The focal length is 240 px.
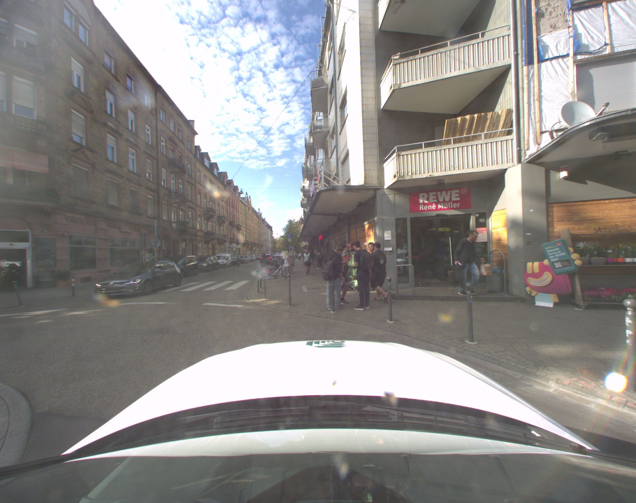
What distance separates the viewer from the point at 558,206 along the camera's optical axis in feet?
19.2

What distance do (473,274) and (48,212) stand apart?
65.7 feet

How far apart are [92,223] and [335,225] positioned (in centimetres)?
1637

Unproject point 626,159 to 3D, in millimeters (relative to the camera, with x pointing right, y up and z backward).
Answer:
(6964, 2054, -5447)

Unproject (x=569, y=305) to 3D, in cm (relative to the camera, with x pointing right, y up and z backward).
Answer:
(573, -128, -552)

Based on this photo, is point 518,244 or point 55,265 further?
point 55,265

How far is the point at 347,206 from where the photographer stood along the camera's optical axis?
1067 cm

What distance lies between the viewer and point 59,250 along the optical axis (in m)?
13.7

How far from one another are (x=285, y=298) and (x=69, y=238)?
15.3m

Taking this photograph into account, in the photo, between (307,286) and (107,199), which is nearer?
(307,286)

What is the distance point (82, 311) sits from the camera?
721 centimetres

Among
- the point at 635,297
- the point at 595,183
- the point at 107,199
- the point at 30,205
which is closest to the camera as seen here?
the point at 635,297

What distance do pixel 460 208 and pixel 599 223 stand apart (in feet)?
9.69

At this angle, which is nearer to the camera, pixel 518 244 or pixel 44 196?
pixel 518 244

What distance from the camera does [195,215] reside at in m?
33.3

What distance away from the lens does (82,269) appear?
15.1m

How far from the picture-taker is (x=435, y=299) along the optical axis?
661 cm

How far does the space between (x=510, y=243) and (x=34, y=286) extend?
2163 centimetres

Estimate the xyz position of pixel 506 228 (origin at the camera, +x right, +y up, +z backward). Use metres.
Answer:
(5.08, 0.59, -6.59)

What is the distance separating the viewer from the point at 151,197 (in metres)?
23.3

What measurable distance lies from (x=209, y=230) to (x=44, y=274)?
2609 centimetres

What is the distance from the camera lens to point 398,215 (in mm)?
7999

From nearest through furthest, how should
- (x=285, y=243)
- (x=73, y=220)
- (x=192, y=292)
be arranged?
(x=192, y=292)
(x=73, y=220)
(x=285, y=243)
